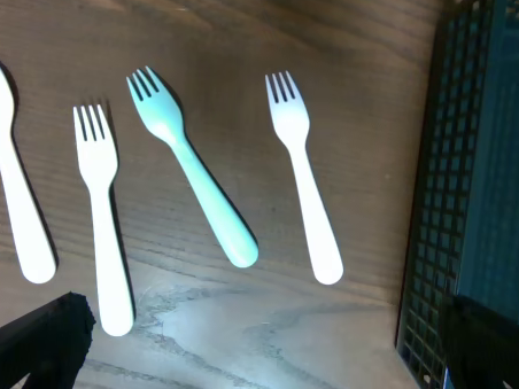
Query: What's the straight-line gap from fingertip to the white fork at (103, 218)?
Result: ~7.9 inches
Query: What's the straight-line gap from fingertip to the white spoon?
Result: ~9.5 inches
Query: What's the straight-line gap from fingertip to the teal fork at (192, 165)?
Result: ~7.3 inches
